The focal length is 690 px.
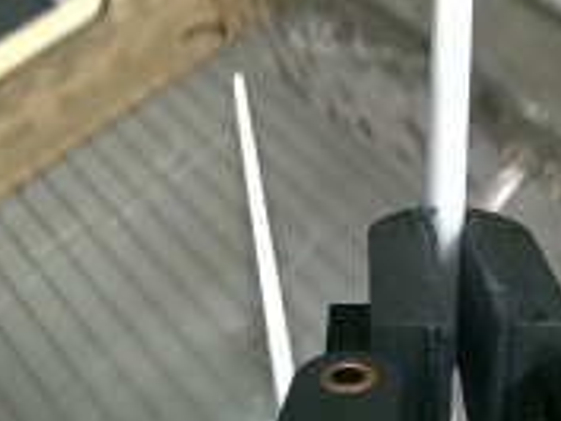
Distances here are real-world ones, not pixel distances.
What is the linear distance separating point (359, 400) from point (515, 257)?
1.31 inches

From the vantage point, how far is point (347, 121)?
246 millimetres

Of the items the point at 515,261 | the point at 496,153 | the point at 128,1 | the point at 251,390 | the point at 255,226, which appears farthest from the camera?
the point at 128,1

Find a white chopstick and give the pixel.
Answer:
[448, 36]

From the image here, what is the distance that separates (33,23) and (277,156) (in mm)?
91

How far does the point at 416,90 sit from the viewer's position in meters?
0.191

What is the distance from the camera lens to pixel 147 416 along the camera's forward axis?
0.213m

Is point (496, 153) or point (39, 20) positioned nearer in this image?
point (496, 153)

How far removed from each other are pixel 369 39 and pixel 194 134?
0.291ft

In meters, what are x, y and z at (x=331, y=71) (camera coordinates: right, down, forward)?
(0.017, -0.046, 0.229)

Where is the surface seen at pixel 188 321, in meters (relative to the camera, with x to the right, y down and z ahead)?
(-0.028, 0.036, 0.226)

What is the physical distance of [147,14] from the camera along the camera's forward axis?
0.868 feet

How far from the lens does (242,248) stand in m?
0.235

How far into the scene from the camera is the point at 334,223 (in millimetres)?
233

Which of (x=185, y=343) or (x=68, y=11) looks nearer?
(x=185, y=343)

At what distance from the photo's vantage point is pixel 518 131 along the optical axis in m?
0.166

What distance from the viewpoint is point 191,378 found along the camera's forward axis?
0.709 ft

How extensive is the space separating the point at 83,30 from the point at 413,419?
0.215 m
